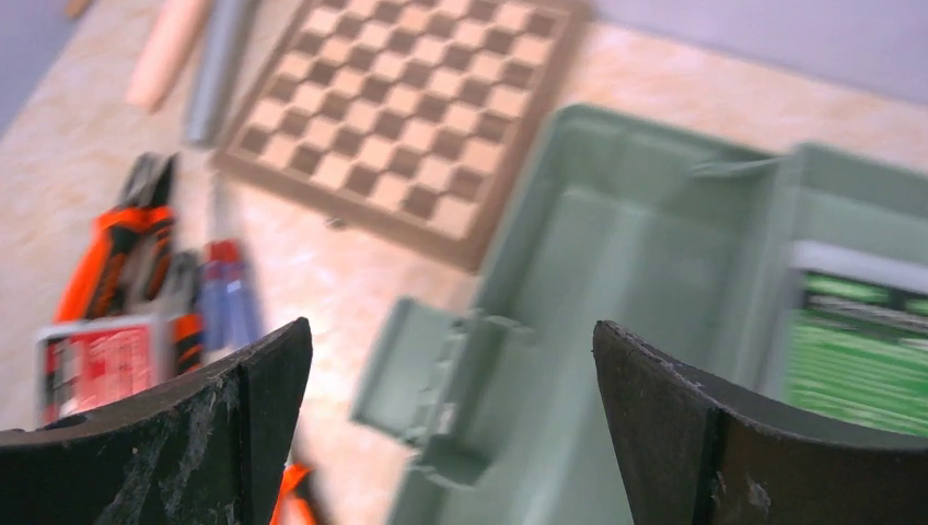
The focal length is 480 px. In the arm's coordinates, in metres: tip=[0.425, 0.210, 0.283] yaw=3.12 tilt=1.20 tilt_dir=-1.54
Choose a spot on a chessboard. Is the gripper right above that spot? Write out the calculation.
Chessboard: at (401, 95)
Where the gripper would land: (493, 389)
Gap right in the image: about -0.082 m
Gap up in the image: about 0.269 m
Image right, in the arm's axes = (cos(yaw), sin(yaw)) = (cos(3.12), sin(3.12)) = (-1.000, 0.022)
Image up, in the arm's axes = (-sin(yaw), cos(yaw)) = (-0.022, -1.000)
Move = gap right * image right + gap up * image up = -0.082 * (-1.000, 0.022) + 0.269 * (-0.022, -1.000) = (0.076, -0.271) m
Goal = tip + move = (0.425, 0.210) + (0.076, -0.271) = (0.501, -0.061) m
Distance to move = sqrt(0.076^2 + (-0.271)^2) = 0.281 m
Lined up (within 0.02 m)? 0.281 >= 0.02, so no
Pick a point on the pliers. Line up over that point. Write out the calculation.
Pliers: at (137, 221)
Where the gripper would land: (493, 389)
Gap right in the image: about -0.331 m
Gap up in the image: about 0.152 m
Image right, in the arm's axes = (cos(yaw), sin(yaw)) = (cos(3.12), sin(3.12)) = (-1.000, 0.022)
Image up, in the arm's axes = (-sin(yaw), cos(yaw)) = (-0.022, -1.000)
Move = gap right * image right + gap up * image up = -0.331 * (-1.000, 0.022) + 0.152 * (-0.022, -1.000) = (0.328, -0.159) m
Goal = tip + move = (0.425, 0.210) + (0.328, -0.159) = (0.753, 0.051) m
Distance to move = sqrt(0.328^2 + (-0.159)^2) = 0.365 m
Lined up to begin with (within 0.02 m)? 0.365 >= 0.02, so no
